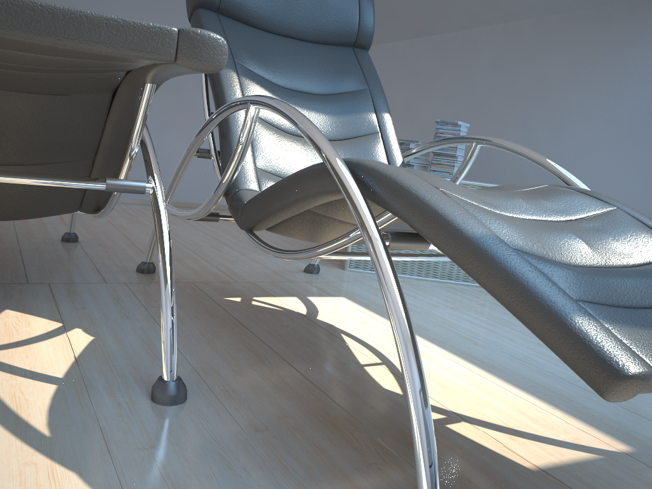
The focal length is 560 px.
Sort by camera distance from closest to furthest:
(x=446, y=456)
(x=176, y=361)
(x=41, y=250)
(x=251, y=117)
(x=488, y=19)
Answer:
(x=446, y=456)
(x=176, y=361)
(x=251, y=117)
(x=41, y=250)
(x=488, y=19)

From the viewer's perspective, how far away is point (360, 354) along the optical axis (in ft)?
5.32

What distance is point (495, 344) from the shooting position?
1883mm

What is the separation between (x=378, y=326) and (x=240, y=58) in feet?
3.29

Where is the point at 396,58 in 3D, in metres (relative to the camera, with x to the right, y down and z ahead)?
(0.56, -1.48, 4.49)

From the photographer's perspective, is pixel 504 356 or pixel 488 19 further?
pixel 488 19

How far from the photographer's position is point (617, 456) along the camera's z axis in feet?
3.94

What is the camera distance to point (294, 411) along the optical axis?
1216mm

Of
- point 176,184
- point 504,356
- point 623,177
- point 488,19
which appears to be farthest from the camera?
point 488,19

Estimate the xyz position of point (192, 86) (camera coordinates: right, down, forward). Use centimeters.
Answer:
(-102, -121, 431)

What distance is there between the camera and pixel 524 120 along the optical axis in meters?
3.40

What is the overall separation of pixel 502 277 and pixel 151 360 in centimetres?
94

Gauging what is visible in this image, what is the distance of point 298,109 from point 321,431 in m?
1.14

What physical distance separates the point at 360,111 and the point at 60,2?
2809mm

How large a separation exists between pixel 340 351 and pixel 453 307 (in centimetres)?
85

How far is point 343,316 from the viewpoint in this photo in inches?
78.0

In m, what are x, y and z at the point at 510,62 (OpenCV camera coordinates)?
(1.15, -1.13, 3.50)

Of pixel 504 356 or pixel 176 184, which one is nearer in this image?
pixel 504 356

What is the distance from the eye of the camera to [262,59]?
193 cm

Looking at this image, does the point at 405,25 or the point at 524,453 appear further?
the point at 405,25

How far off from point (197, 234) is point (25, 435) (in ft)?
7.65

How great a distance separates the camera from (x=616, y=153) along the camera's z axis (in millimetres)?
2898

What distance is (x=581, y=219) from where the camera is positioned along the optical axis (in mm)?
1188
